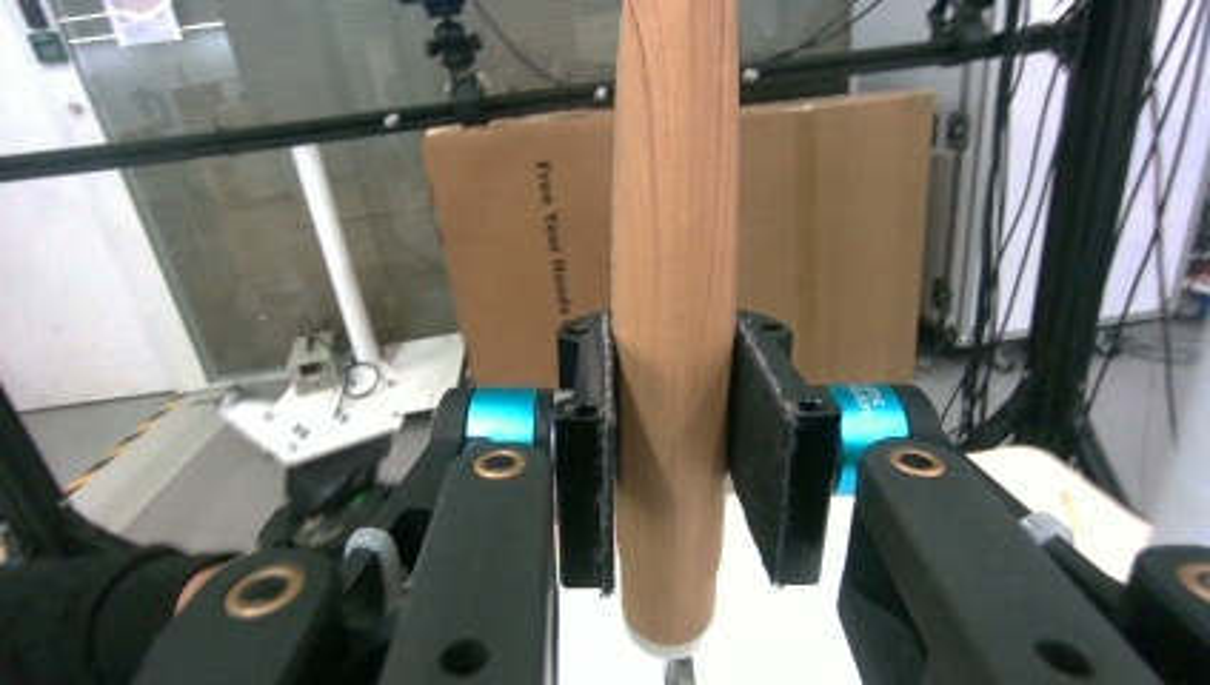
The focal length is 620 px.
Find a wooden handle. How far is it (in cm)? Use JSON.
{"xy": [652, 520], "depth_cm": 10.3}
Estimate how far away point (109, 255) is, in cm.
234.0
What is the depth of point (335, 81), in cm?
224.2
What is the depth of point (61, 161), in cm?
92.8
